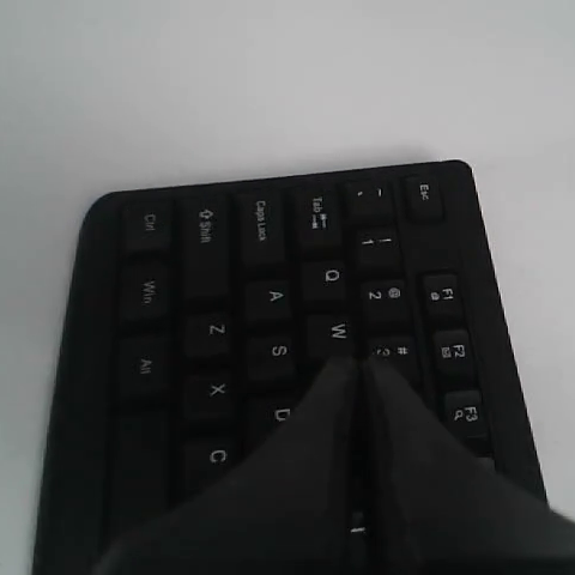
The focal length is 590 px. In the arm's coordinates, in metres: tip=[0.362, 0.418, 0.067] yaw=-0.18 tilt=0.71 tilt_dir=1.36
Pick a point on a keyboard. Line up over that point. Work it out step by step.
Keyboard: pixel (217, 292)
Where the gripper would land: (345, 449)
Gap right in the image: about -0.042 m
Gap up in the image: about 0.047 m
Image right, in the arm's axes = (cos(yaw), sin(yaw)) = (cos(-0.18), sin(-0.18)) = (0.984, -0.179)
Image up, in the arm's axes = (-sin(yaw), cos(yaw)) = (0.179, 0.984)
Move = gap right * image right + gap up * image up = -0.042 * (0.984, -0.179) + 0.047 * (0.179, 0.984) = (-0.033, 0.054) m
Goal = tip + move = (0.362, 0.418) + (-0.033, 0.054) = (0.329, 0.472) m
Distance to move = sqrt((-0.033)^2 + 0.054^2) = 0.063 m
Lined up before moving (within 0.02 m)? 0.063 >= 0.02, so no
